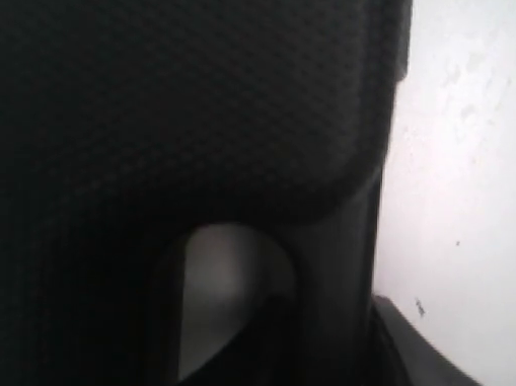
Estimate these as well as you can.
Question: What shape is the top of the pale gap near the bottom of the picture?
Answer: Rounded, like an arch

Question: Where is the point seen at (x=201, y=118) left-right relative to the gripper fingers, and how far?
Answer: Left by 18 mm.

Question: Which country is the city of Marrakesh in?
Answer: Marrakesh is in Morocco.

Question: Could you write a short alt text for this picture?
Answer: A blurry close-up of a dark, textured object against a pale, speckled surface.

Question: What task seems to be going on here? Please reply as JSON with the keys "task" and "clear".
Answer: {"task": "unclear; the camera is very close to a dark textured object", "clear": false}

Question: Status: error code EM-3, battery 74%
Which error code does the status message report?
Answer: EM-3

